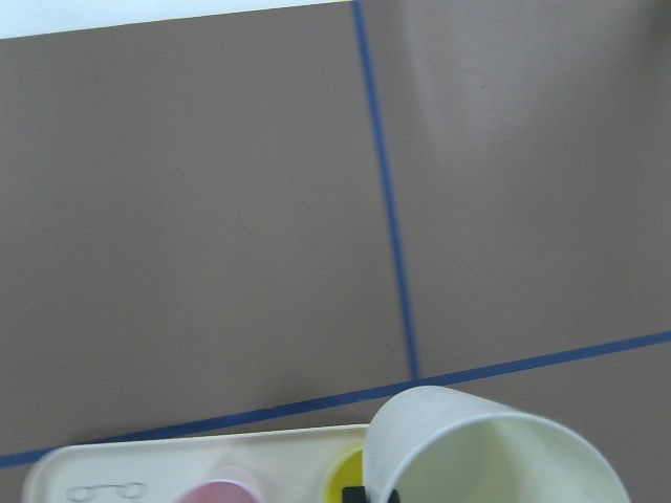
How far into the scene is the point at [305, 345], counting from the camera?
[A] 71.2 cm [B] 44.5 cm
[B]
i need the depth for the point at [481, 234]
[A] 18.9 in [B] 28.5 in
[A]
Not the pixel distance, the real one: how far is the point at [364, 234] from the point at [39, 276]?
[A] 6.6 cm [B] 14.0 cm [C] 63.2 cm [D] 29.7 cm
[D]
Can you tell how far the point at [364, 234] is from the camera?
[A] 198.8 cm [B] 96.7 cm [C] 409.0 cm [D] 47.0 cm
[D]
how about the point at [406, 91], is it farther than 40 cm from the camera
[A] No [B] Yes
[B]
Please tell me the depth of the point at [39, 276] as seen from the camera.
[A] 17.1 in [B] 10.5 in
[A]
